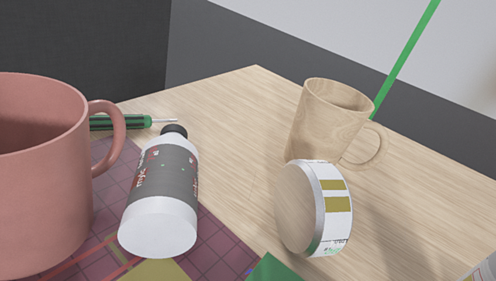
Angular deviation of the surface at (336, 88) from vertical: 4°
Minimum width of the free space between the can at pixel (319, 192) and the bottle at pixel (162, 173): 0.078 m
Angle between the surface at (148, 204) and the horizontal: 20°
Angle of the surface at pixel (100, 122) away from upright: 37°
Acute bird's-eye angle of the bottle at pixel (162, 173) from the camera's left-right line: 83°
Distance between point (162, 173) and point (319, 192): 0.123 m
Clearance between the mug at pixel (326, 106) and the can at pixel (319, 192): 0.051 m
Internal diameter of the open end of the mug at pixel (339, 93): 0.080 m
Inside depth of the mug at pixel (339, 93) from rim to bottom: 0.103 m
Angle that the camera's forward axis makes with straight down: 56°
